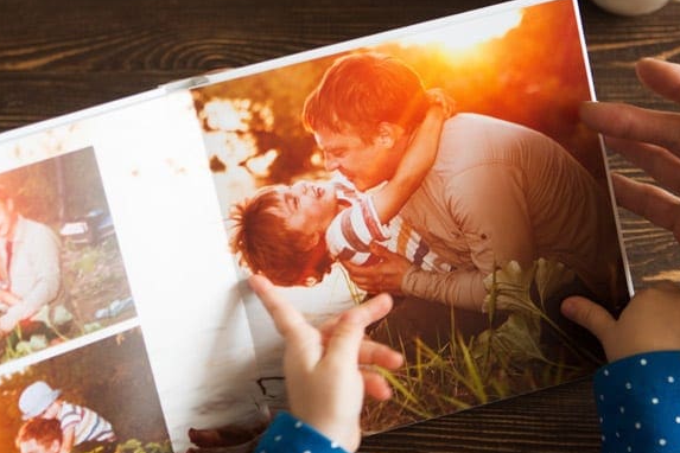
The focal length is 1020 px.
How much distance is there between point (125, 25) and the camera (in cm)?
73

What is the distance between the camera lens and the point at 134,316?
61 cm

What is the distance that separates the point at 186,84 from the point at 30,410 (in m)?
0.22

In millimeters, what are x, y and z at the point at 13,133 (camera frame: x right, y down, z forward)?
(-189, -54, 585)

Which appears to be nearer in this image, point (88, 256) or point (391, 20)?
point (88, 256)

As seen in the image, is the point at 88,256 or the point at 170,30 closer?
the point at 88,256

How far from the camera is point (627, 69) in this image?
2.34ft

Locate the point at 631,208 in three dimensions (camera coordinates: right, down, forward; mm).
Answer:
(193, -12, 684)

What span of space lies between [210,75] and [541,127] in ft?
0.68

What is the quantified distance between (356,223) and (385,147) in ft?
0.16

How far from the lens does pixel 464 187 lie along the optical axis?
64 centimetres

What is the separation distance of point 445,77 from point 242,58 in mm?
161

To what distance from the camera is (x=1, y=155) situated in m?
0.59

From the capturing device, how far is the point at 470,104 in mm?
636

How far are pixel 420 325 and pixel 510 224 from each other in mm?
85

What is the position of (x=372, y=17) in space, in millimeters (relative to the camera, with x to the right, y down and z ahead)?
(23, -150, 729)

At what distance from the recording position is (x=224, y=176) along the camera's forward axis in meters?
0.62

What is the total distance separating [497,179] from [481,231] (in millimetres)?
34

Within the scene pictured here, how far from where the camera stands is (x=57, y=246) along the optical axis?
0.60 metres

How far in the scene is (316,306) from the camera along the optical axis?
25.0 inches
